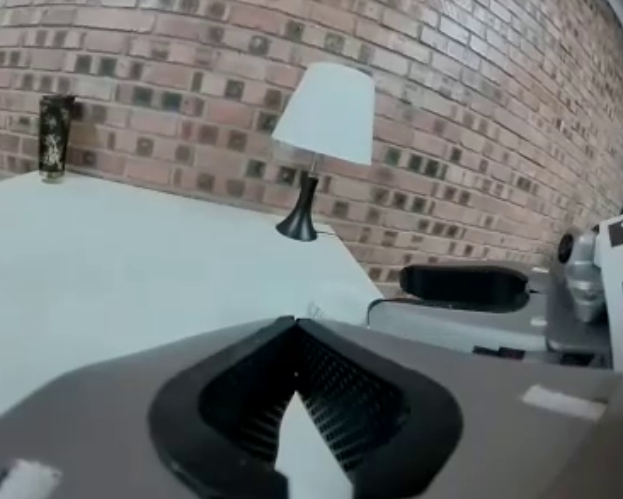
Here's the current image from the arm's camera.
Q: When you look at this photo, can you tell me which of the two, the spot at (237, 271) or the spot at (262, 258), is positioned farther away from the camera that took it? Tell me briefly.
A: The more distant is the spot at (262, 258).
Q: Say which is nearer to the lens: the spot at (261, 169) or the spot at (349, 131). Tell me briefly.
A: That's the spot at (349, 131).
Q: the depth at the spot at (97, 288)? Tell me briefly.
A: Its depth is about 25.3 cm.
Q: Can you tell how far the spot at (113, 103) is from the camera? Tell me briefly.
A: It's about 46.0 cm away.
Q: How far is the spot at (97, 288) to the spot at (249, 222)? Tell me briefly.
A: Roughly 37.1 cm.
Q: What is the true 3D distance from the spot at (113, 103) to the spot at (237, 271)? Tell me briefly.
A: 54.0 cm
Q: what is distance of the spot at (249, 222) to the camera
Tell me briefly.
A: Around 58.8 cm.
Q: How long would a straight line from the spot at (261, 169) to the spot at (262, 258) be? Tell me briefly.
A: That's roughly 27.7 cm.
